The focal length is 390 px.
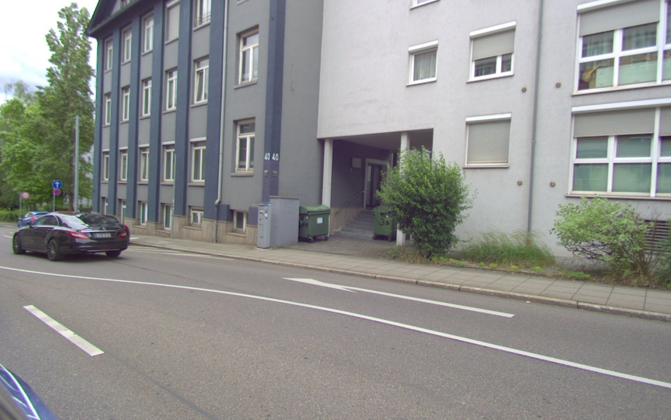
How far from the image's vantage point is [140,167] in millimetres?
23070

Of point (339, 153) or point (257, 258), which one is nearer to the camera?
point (257, 258)

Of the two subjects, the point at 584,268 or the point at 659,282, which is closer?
the point at 659,282

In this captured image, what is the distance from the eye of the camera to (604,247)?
8.84m

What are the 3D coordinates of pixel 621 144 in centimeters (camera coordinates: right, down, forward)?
(754, -168, 1029)

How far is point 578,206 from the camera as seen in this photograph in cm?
915

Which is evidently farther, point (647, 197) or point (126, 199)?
point (126, 199)

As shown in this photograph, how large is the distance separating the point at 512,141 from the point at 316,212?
7.43 metres

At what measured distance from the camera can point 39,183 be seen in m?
39.6

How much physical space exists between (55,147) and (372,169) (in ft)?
101

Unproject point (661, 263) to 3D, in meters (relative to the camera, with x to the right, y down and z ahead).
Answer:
(6.51, 1.04, 7.86)

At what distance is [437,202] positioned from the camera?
10.5 metres

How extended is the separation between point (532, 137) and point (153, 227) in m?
18.8

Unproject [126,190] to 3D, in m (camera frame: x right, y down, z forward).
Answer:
(-13.15, -1.21, 23.96)

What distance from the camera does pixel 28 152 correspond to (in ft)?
127

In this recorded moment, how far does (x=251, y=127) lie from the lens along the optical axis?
60.6ft

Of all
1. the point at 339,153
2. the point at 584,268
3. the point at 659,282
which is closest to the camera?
the point at 659,282

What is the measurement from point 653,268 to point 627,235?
944 mm

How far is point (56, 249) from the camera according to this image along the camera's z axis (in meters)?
11.0

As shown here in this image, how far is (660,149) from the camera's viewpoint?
9.68 m

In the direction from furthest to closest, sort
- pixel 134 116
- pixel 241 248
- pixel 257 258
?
pixel 134 116
pixel 241 248
pixel 257 258

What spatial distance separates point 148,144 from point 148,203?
3.36m

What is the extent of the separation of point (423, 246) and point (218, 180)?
33.3ft
